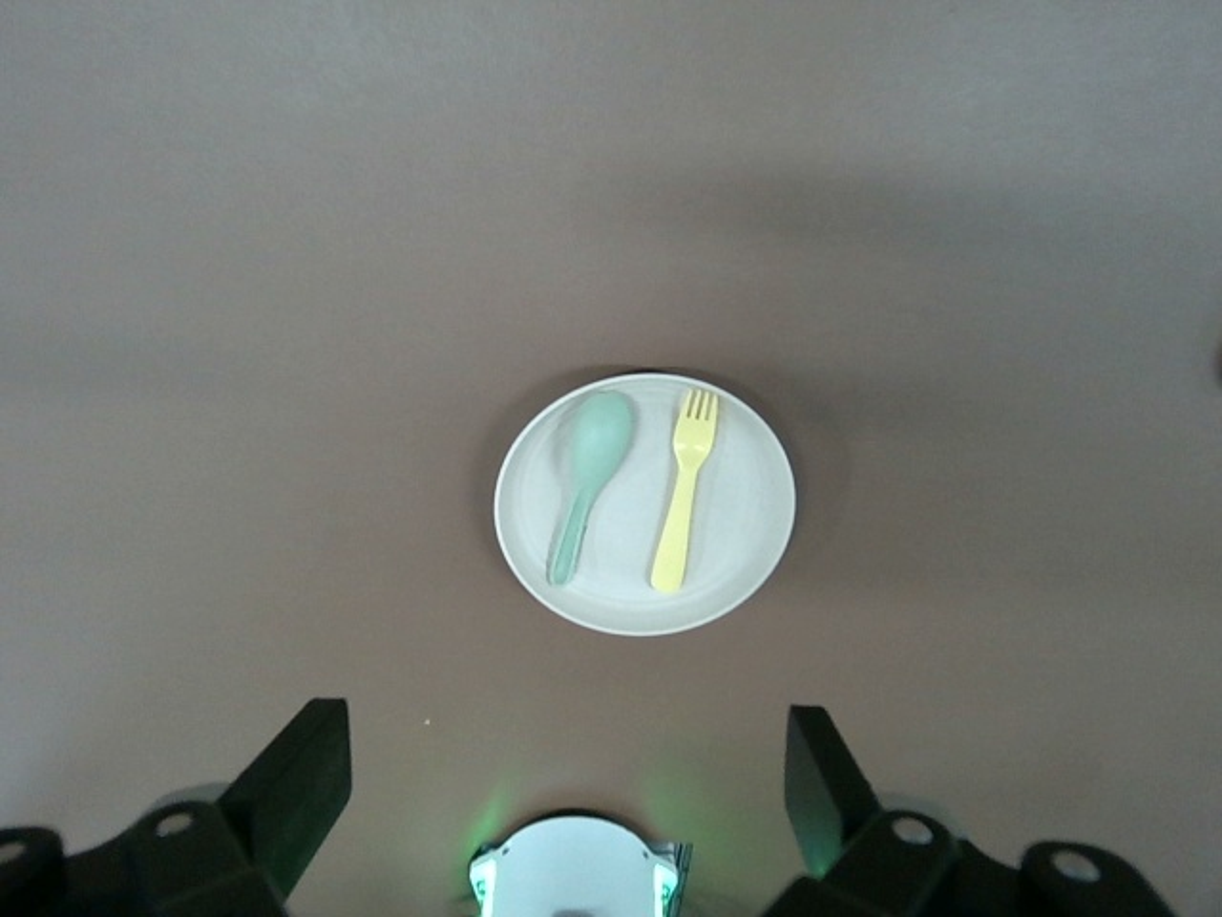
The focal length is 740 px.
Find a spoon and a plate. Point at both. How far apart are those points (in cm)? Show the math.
Spoon: pixel (604, 421), depth ~ 46.3 cm
Plate: pixel (745, 488), depth ~ 50.7 cm
Difference across the image ~ 10.5 cm
Depth difference = 50.7 - 46.3 = 4.4 cm
Straight-line distance = sqrt(difference across the image**2 + depth difference**2) = sqrt(10.5**2 + 4.4**2) = 11.4 cm
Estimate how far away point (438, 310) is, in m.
0.451
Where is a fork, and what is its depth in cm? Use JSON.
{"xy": [697, 415], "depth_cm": 47.7}
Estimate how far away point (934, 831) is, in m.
0.103
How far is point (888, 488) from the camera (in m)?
0.514
